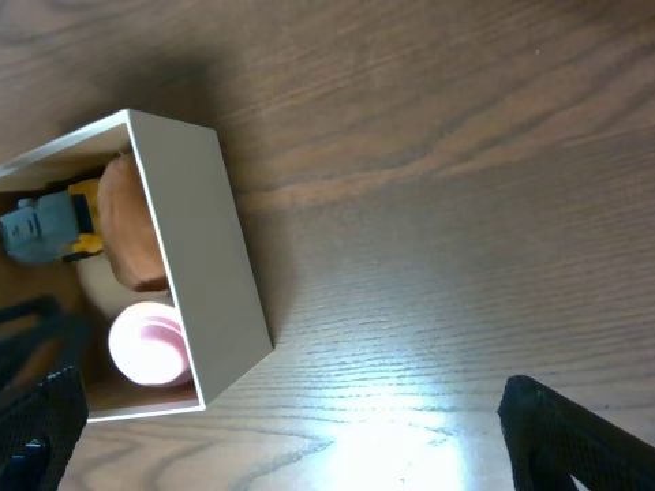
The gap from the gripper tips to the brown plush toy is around 237 mm.
